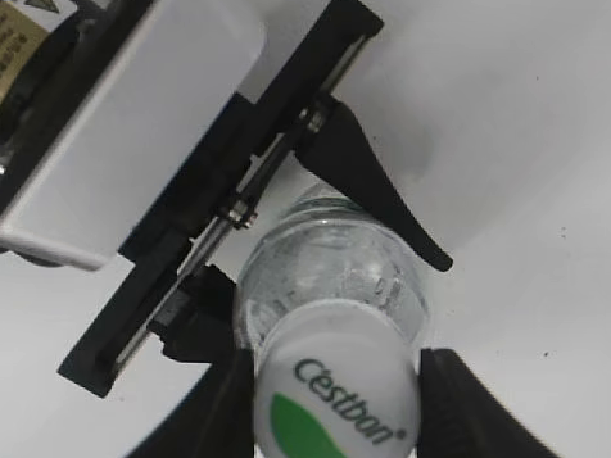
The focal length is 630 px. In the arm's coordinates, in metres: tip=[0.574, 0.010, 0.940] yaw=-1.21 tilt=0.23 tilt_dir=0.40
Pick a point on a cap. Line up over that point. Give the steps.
Cap: pixel (338, 413)
Where the gripper would land: (338, 397)
Gap right in the image ≈ 0.000 m
Gap up in the image ≈ 0.000 m
Image right, in the arm's axes = (cos(yaw), sin(yaw)) = (cos(-1.21), sin(-1.21)) = (0.353, -0.936)
Image up, in the arm's axes = (-sin(yaw), cos(yaw)) = (0.936, 0.353)
Move = gap right * image right + gap up * image up = 0.000 * (0.353, -0.936) + 0.000 * (0.936, 0.353) = (0.000, 0.000) m
Goal = tip + move = (0.574, 0.010) + (0.000, 0.000) = (0.574, 0.010) m
Distance to move = sqrt(0.000^2 + 0.000^2) = 0.000 m
Lined up already (within 0.02 m)? 0.000 < 0.02, so yes
